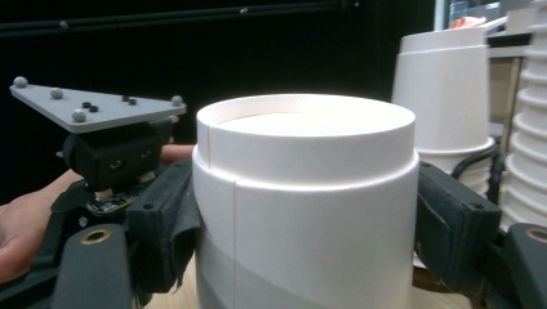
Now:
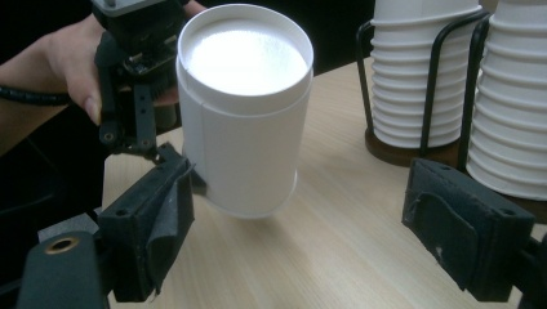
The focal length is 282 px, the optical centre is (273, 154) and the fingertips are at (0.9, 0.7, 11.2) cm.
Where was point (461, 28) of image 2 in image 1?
[477, 163]
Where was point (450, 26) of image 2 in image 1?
[468, 160]
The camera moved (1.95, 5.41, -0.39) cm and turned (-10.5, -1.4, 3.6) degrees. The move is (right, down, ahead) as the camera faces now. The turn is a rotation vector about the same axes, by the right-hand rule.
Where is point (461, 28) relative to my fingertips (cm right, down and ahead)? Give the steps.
Match in image 1: (477, 163)
Lens distortion: small
Without the rotation = (477, 163) rotated by (10.5, 1.4, -3.6) degrees = (489, 97)
Shift in y = 97 - 28 = 69 px
Pixels from centre = 97 - 154 = -57 px
Depth = (focal length * move down - pixels from centre * move ahead) / shift = (282 * 5.41 - (-57) * (-0.39)) / 69 = (1525.62 - 22.23) / 69 = 1503.39 / 69 = 21.8 cm
Right of the camera ~ 14.7 cm
Down from the camera ~ -9.9 cm
Offset = (right, down, depth) - fingertips = (14.7, -9.9, 21.8) - (0.9, 0.7, 11.2) = (13.8, -10.6, 10.6) cm
Between the fingers? no
